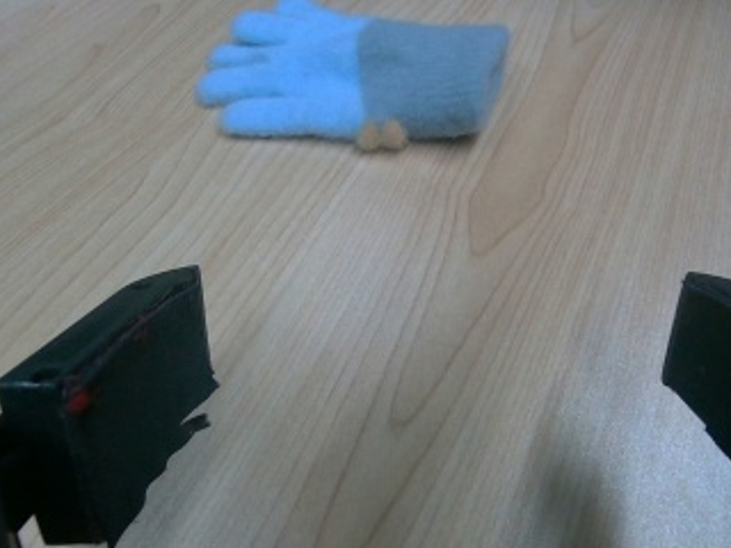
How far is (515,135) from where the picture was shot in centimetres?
18.2

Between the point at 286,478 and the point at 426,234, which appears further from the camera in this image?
the point at 426,234

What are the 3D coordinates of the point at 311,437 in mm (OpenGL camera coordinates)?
(-13, -41, -126)

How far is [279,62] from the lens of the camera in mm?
206

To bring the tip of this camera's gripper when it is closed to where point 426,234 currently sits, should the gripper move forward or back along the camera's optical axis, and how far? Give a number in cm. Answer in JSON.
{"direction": "forward", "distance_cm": 4.8}

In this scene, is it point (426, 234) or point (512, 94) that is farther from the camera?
point (512, 94)

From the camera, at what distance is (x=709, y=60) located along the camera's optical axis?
196 millimetres

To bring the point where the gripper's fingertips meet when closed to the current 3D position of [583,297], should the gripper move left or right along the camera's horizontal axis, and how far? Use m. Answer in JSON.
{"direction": "right", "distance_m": 0.047}

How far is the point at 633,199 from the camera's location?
6.22 inches

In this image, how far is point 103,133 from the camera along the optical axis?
0.695 feet

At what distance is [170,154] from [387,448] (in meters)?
0.145

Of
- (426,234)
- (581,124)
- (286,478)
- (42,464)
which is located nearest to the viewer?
(42,464)

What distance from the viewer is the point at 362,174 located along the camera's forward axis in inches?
7.06

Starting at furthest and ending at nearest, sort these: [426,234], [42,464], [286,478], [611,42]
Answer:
[611,42]
[426,234]
[286,478]
[42,464]

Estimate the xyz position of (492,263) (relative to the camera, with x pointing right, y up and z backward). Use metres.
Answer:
(0.039, 0.003, -0.150)

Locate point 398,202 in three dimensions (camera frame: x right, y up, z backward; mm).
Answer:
(12, 25, -169)

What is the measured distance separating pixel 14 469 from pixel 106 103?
0.666 feet

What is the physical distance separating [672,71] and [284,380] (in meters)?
0.193

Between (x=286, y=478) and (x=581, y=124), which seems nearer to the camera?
(x=286, y=478)

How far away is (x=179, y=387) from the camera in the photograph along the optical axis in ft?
0.273

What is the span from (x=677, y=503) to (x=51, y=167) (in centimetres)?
23.7

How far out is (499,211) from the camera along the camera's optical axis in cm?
16.2

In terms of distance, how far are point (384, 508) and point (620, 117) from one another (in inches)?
6.32

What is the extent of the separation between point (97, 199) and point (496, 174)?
0.147m

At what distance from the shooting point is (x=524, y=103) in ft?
0.631

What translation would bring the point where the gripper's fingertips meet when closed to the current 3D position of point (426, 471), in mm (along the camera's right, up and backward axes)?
(-1, -41, -5)

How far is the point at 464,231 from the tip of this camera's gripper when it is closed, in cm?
5.3
